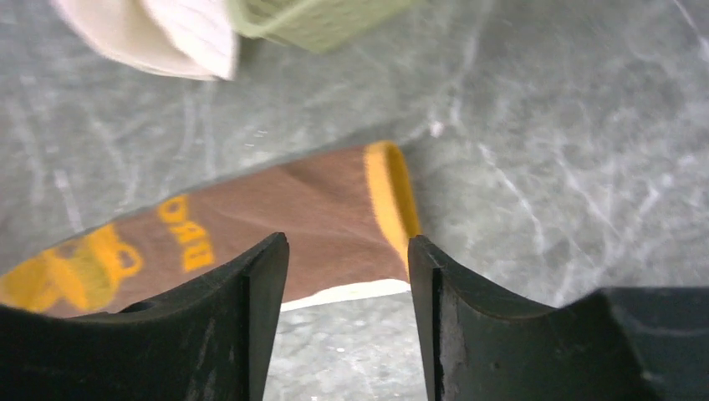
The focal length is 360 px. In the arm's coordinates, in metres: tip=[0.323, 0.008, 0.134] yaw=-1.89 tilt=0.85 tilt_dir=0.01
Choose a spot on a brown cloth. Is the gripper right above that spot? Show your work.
Brown cloth: pixel (333, 198)
Going straight down, the gripper lands at: (405, 216)
Offset right in the picture ≈ -0.054 m
Offset up in the picture ≈ 0.010 m
Picture right, in the arm's axes = (cos(yaw), sin(yaw)) = (cos(-1.89), sin(-1.89)) = (-0.314, -0.949)
Picture up, in the arm's axes = (-sin(yaw), cos(yaw)) = (0.949, -0.314)
Move = offset right × picture right + offset up × picture up = -0.054 × (-0.314, -0.949) + 0.010 × (0.949, -0.314) = (0.026, 0.048) m
Target = tip + move = (0.323, 0.008) + (0.026, 0.048) = (0.349, 0.056) m
Distance to move = √(0.026² + 0.048²) = 0.055 m
Lined up (within 0.02 m)? 0.055 ≥ 0.02, so no
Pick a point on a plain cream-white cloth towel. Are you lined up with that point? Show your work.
Plain cream-white cloth towel: pixel (168, 37)
Going straight down, the gripper lands at: (405, 216)
Offset right in the picture ≈ -0.200 m
Offset up in the picture ≈ 0.139 m
Picture right, in the arm's axes = (cos(yaw), sin(yaw)) = (cos(-1.89), sin(-1.89)) = (-0.314, -0.949)
Picture up, in the arm's axes = (-sin(yaw), cos(yaw)) = (0.949, -0.314)
Move = offset right × picture right + offset up × picture up = -0.200 × (-0.314, -0.949) + 0.139 × (0.949, -0.314) = (0.195, 0.146) m
Target = tip + move = (0.323, 0.008) + (0.195, 0.146) = (0.518, 0.154) m
Distance to move = √(0.195² + 0.146²) = 0.244 m
Lined up (within 0.02 m)? 0.244 ≥ 0.02, so no
